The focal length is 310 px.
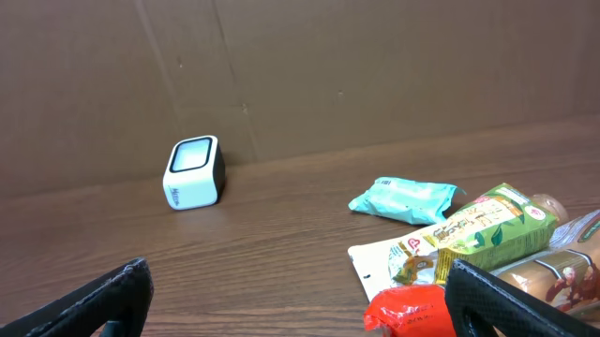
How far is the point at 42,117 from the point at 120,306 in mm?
801

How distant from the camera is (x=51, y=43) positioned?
59.4 centimetres

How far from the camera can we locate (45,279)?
42.7 centimetres

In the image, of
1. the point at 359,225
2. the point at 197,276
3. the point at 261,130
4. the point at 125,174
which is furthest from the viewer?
the point at 125,174

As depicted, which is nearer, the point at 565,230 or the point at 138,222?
the point at 565,230

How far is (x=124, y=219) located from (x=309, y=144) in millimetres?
375

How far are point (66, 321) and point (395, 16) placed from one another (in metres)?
0.572

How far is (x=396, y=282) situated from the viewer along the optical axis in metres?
0.262

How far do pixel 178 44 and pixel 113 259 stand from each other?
391mm

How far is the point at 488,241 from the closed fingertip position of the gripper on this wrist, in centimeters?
20.4

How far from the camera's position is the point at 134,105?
2.080 ft

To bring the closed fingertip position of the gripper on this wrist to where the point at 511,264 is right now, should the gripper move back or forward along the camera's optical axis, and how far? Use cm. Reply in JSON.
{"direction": "forward", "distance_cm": 14.2}

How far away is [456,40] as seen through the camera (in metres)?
0.515

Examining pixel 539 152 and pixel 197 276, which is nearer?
pixel 197 276

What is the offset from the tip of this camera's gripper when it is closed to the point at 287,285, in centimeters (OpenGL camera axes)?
(-1.1, -9.5, -23.9)

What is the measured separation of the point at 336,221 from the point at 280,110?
27.8 centimetres

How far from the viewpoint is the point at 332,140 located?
0.620 metres

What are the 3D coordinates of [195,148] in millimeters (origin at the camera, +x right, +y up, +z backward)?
(-188, 35, -561)

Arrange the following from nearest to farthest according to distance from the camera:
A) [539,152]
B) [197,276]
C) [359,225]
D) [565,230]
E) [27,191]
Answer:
[565,230] < [197,276] < [359,225] < [539,152] < [27,191]

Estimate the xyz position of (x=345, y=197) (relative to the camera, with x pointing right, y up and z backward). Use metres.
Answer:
(0.074, -0.046, -0.466)

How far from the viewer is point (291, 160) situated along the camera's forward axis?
63.1 cm

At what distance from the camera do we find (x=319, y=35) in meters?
0.535

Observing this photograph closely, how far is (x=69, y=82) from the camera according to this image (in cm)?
62.7

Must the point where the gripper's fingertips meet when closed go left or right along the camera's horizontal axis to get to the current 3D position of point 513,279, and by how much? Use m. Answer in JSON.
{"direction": "right", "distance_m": 0.155}

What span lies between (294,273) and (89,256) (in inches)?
13.16

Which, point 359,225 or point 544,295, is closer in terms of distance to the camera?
point 544,295

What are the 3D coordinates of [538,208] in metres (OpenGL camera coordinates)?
(0.201, -0.034, -0.250)
